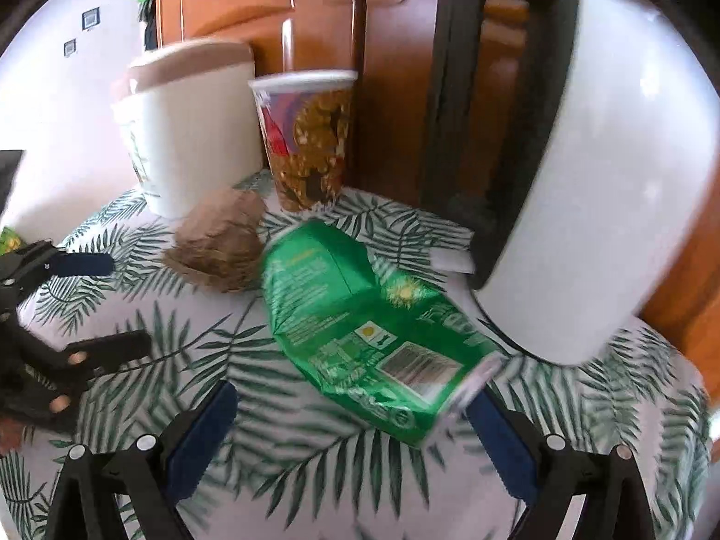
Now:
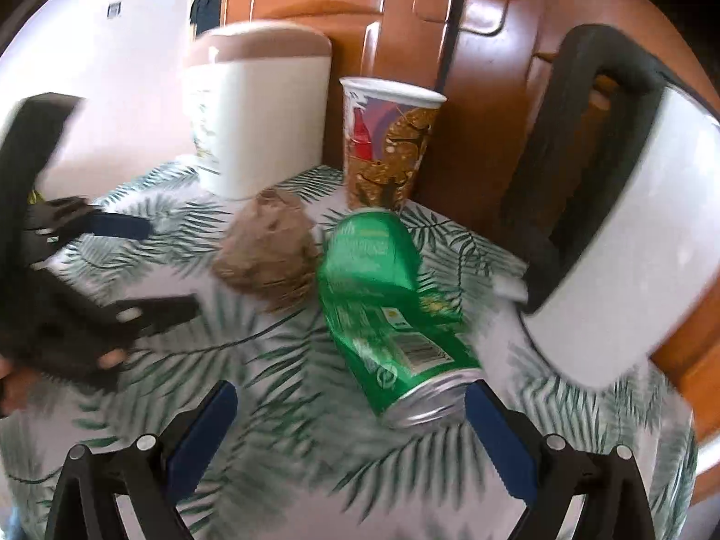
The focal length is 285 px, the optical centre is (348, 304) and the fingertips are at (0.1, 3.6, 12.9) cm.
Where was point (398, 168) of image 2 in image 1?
[316, 157]
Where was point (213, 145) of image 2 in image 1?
[148, 170]
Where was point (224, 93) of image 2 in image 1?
[148, 119]
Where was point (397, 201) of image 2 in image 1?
[326, 191]
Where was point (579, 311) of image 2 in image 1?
[526, 278]
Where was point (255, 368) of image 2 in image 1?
[185, 378]
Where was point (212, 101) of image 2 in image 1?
[138, 130]
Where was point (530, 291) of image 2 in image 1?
[477, 263]
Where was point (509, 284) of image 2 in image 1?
[450, 259]
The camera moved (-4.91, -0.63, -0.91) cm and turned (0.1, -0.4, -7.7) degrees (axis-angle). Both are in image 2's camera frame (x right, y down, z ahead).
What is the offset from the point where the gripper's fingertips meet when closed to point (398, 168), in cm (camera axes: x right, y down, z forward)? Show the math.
Same point in image 1: (316, 157)
Lens distortion: too large to triangulate
Estimated depth ≈ 21.6 cm
Right of the camera ≈ 4.2 cm
Down from the camera ≈ -11.3 cm
Offset = (right, down, depth) - fingertips = (4.2, -11.3, 21.6) - (0.1, 3.6, 12.9) = (4.1, -14.9, 8.7) cm
If I closed now, would that point be between the fingertips? no
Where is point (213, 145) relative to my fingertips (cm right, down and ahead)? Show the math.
Same point in image 1: (148, 170)
Lens distortion: too large to triangulate
Estimated depth ≈ 22.4 cm
Right of the camera ≈ -13.2 cm
Down from the camera ≈ -15.6 cm
Offset = (right, down, depth) - fingertips = (-13.2, -15.6, 22.4) - (0.1, 3.6, 12.9) = (-13.3, -19.2, 9.5) cm
If I closed now, would that point be between the fingertips? no
